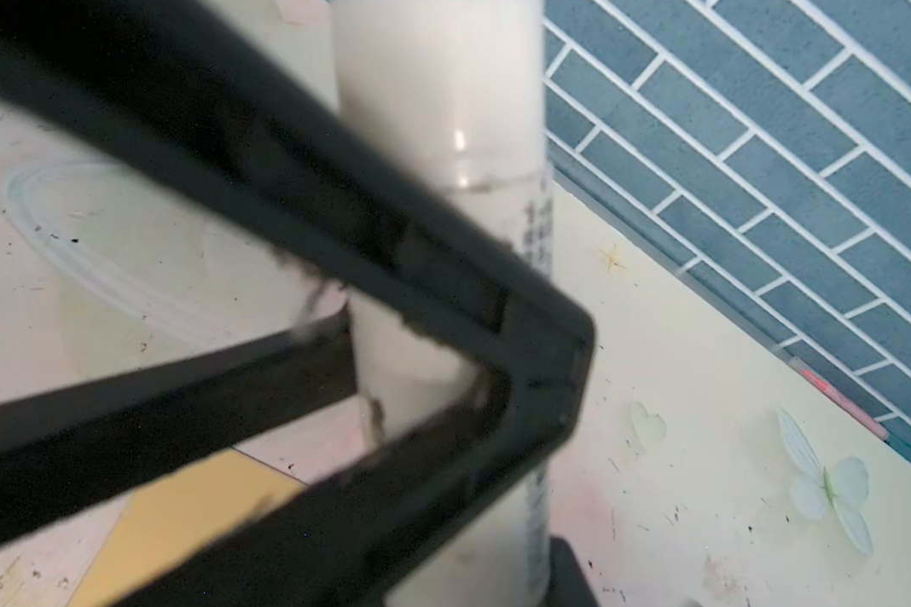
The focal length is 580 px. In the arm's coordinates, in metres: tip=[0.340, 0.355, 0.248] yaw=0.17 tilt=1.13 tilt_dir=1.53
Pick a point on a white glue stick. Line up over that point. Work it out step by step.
White glue stick: pixel (438, 51)
Where the gripper would land: (449, 570)
Gap right in the picture ≈ -0.028 m
Gap up in the picture ≈ 0.035 m
Picture right, in the arm's axes = (cos(yaw), sin(yaw)) = (cos(0.17), sin(0.17)) = (0.986, 0.169)
Picture up, in the arm's axes = (-sin(yaw), cos(yaw)) = (-0.169, 0.986)
Move = gap right × picture right + gap up × picture up = -0.028 × (0.986, 0.169) + 0.035 × (-0.169, 0.986) = (-0.034, 0.030) m
Goal = tip + move = (0.340, 0.355) + (-0.034, 0.030) = (0.306, 0.385) m
Distance to move = √((-0.034)² + 0.030²) = 0.045 m
Lined up before the move (within 0.02 m)? 0.045 ≥ 0.02, so no
